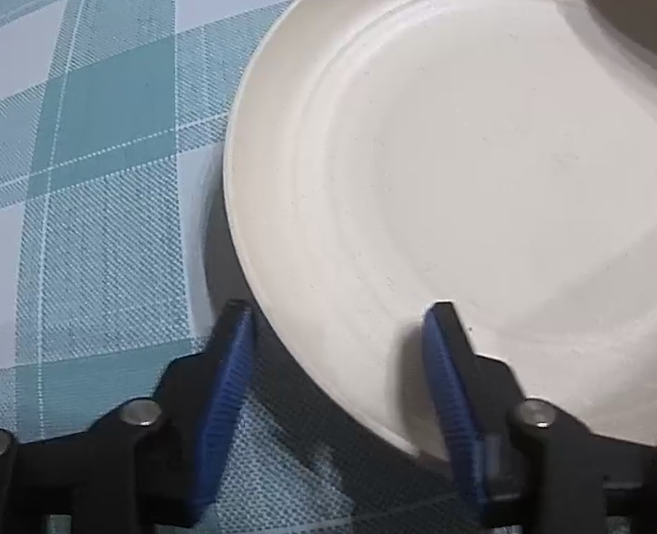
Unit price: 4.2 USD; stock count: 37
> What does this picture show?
It shows a gripper with two black fingers and blue pads near the edge of a cream plate on a checked cloth.
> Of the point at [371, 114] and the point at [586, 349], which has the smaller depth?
the point at [586, 349]
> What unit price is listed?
The listed unit price is 4.2 USD.
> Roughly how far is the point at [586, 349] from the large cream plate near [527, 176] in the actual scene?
6.6 cm
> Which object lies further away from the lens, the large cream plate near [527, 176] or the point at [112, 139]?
the point at [112, 139]
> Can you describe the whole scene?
A round, pale cream plate lies on a blue-green and white checked cloth and runs out of the frame on the right. Two black gripper fingers with blue ridged pads reach in from the bottom, one on either side of the plate's rim. A small part of a brownish object shows in the top right corner.
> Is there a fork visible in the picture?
No, there isn't.
